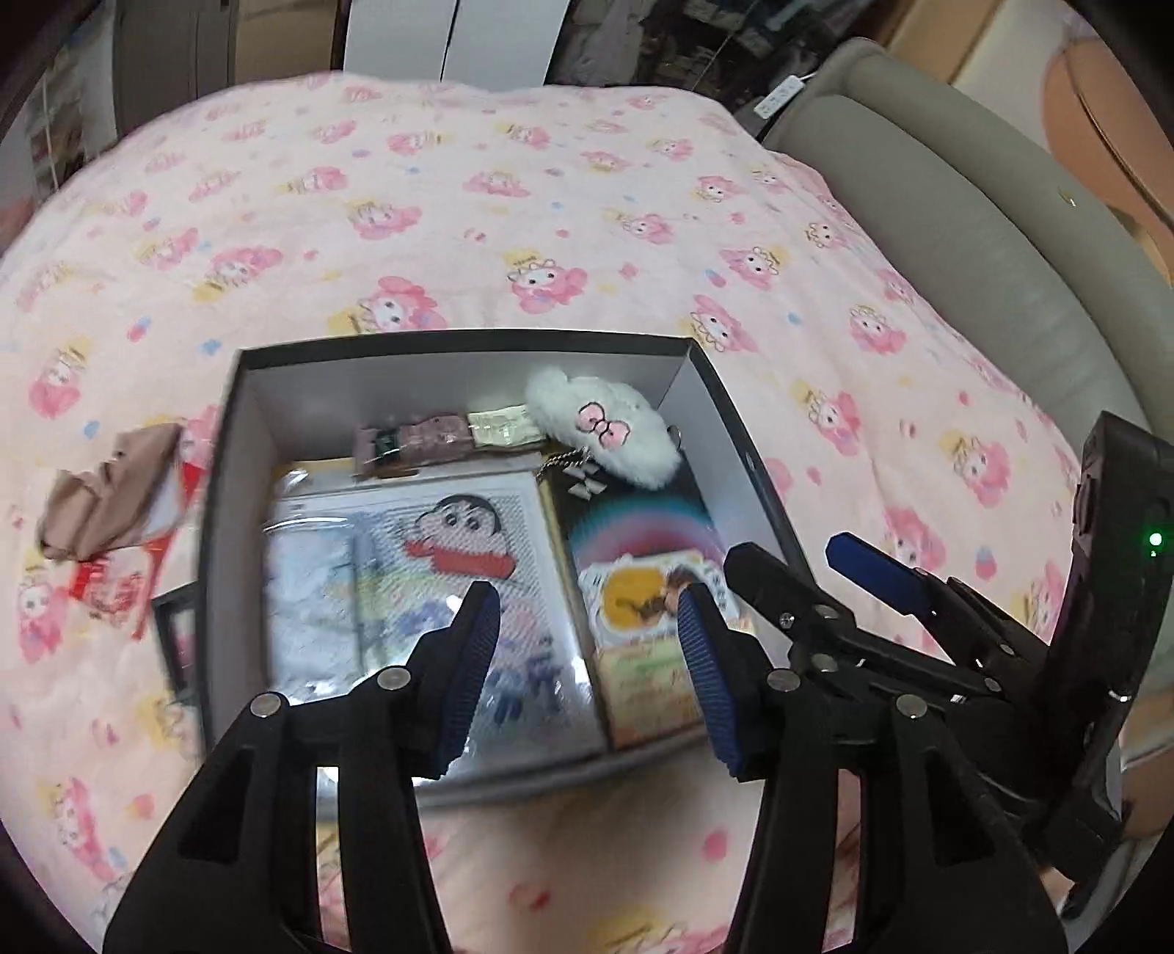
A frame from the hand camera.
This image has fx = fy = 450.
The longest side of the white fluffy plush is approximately 108 mm.
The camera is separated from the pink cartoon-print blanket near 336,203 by 398 mm.
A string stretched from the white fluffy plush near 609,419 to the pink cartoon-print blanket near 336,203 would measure 437 mm.
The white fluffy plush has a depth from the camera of 280 mm.
